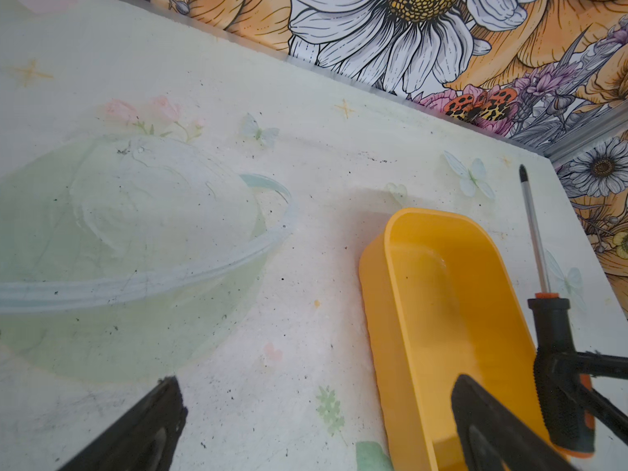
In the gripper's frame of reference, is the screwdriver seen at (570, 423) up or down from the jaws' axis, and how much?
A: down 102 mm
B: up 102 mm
A

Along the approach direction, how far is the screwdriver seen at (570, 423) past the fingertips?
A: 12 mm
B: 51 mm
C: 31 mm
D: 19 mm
B

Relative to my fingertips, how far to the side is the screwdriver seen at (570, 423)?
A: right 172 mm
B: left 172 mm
A

